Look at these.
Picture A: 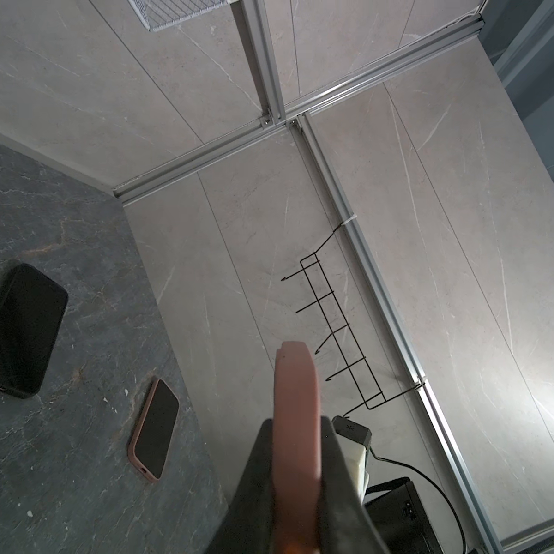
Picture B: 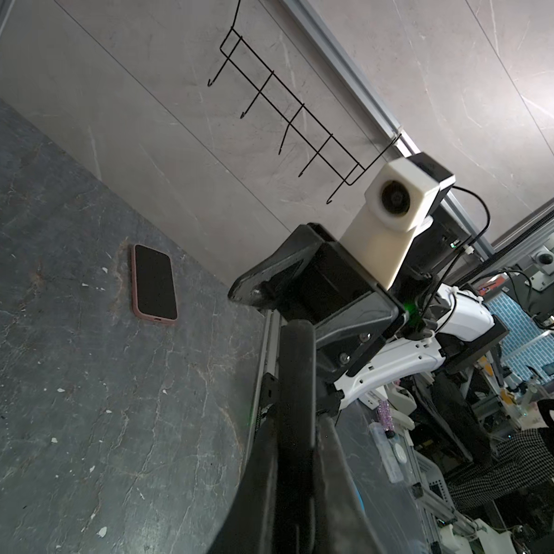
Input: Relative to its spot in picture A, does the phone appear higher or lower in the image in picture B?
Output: higher
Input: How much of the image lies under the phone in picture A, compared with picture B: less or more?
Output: less
